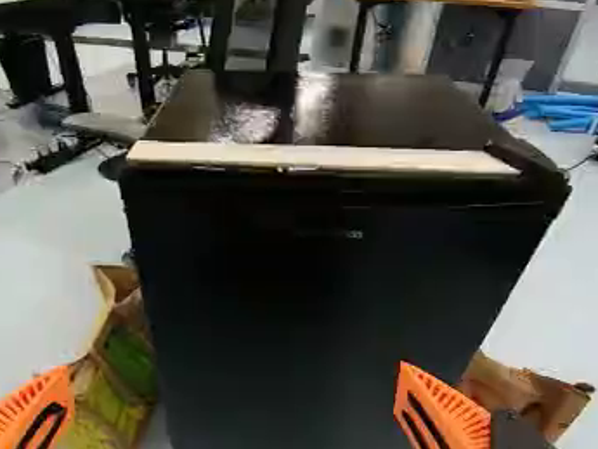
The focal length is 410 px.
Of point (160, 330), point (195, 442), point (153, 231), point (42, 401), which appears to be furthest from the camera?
point (195, 442)

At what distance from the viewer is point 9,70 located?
306.6 cm

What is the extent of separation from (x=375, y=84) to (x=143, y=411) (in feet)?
2.96

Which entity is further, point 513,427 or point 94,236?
point 94,236

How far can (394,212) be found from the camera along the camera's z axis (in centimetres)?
46.6

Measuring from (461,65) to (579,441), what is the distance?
2.72 metres

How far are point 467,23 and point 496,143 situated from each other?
296.7 cm

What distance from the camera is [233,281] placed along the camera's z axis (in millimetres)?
507

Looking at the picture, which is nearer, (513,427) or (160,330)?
(513,427)

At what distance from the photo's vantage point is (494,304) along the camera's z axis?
21.51 inches

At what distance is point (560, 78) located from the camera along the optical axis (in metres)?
3.19

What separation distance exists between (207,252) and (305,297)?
138mm

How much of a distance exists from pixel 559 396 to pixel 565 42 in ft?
9.46

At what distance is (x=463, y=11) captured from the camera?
10.154 ft

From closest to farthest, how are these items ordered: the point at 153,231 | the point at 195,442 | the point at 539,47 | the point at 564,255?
1. the point at 153,231
2. the point at 195,442
3. the point at 564,255
4. the point at 539,47

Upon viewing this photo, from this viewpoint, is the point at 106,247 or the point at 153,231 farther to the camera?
the point at 106,247

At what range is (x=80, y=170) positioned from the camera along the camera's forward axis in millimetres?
2171

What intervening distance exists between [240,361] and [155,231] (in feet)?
0.80

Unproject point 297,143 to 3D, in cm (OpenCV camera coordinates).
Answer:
(-0.5, -9.4, 51.6)

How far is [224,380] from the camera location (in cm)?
61.5

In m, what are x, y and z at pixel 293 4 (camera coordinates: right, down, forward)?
(-0.019, -0.459, 0.960)

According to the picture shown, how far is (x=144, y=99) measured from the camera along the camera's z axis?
2650 millimetres

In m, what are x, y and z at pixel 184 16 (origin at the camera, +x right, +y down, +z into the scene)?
(-0.796, -1.410, 2.967)
